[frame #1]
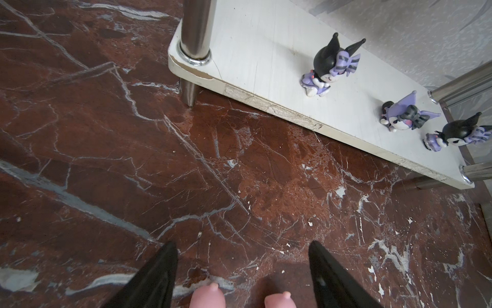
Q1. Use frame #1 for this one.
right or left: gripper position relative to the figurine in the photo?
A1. Left

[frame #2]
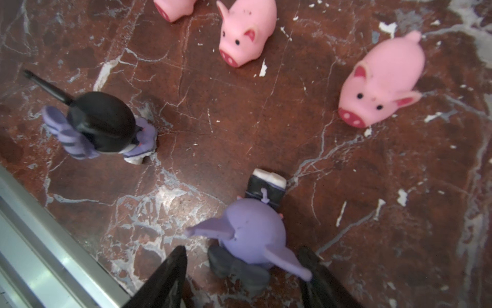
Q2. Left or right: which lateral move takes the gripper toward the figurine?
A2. Left

